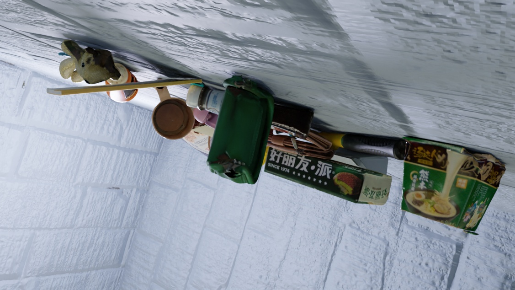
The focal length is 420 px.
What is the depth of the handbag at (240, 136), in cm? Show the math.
Opposite edges: (252, 81), (231, 180)
True size ≈ 13.0 cm
Size in pixels = √((252 - 231)² + (180 - 81)²) = 101 px
Distance = focal length · true size / size in pixels = 420 · 13.0 / 101 = 54.1 cm
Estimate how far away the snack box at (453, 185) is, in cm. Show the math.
Opposite edges: (403, 138), (504, 173)
True size ≈ 15.1 cm
Size in pixels = √((504 - 403)² + (173 - 138)²) = 107 px
Distance = focal length · true size / size in pixels = 420 · 15.1 / 107 = 59.3 cm
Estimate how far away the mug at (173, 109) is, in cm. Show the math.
Opposite edges: (165, 84), (165, 137)
True size ≈ 11.0 cm
Size in pixels = 137 - 84 = 53 px
Distance = focal length · true size / size in pixels = 420 · 11.0 / 53 = 87.2 cm
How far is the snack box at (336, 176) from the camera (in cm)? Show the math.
Opposite edges: (265, 159), (389, 194)
True size ≈ 26.5 cm
Size in pixels = √((389 - 265)² + (194 - 159)²) = 129 px
Distance = focal length · true size / size in pixels = 420 · 26.5 / 129 = 86.3 cm
